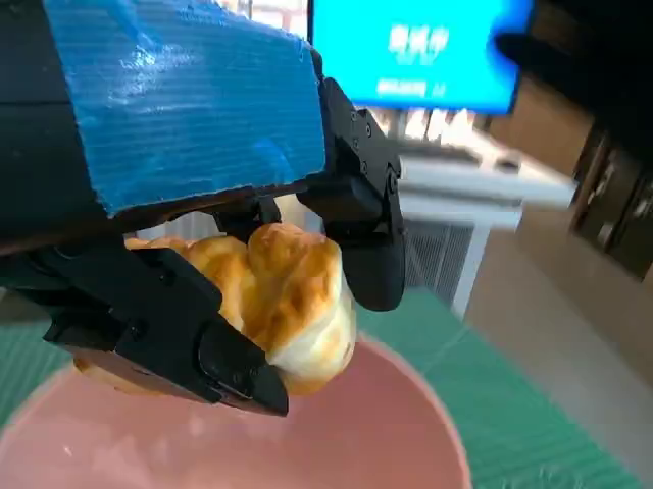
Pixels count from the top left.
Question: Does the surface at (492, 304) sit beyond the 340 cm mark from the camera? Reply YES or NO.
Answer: NO.

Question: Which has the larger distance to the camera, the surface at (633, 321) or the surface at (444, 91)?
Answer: The surface at (633, 321), it's more distant.

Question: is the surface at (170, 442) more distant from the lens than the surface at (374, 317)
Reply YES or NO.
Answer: NO.

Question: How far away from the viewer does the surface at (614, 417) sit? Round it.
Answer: 129 cm.

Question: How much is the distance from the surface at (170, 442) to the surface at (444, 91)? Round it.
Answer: My estimate is 106 cm.

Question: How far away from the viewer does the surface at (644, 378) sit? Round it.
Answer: It's 148 cm away.

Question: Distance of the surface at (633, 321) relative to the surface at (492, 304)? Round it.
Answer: approx 66 cm

